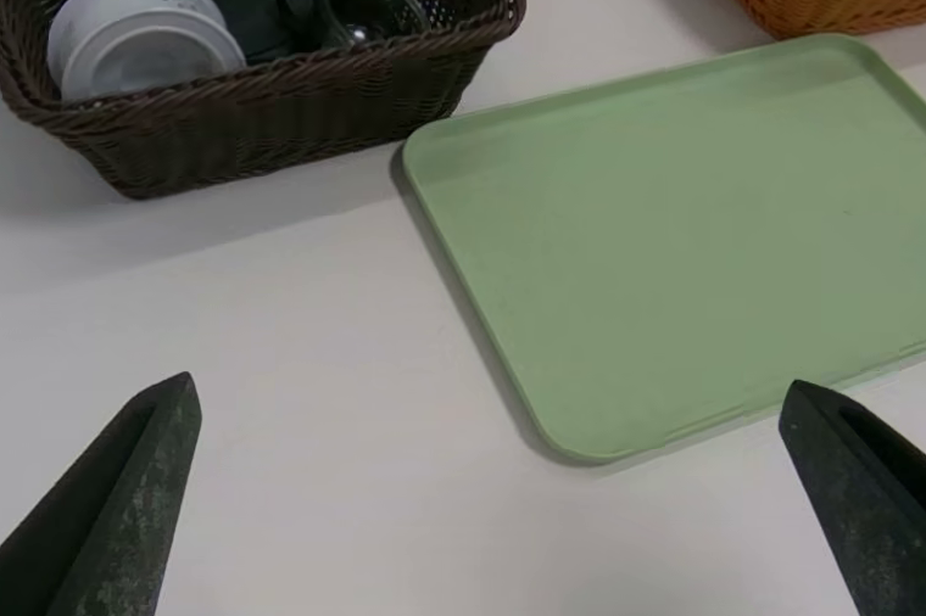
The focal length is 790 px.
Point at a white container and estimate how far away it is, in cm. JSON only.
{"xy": [135, 38], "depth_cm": 42.1}
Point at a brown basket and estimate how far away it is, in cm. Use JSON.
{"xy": [303, 107], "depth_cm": 45.9}
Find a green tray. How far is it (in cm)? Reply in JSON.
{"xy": [726, 223], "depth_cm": 50.4}
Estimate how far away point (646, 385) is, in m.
0.443
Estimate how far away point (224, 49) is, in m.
0.448
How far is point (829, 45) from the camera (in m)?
0.593
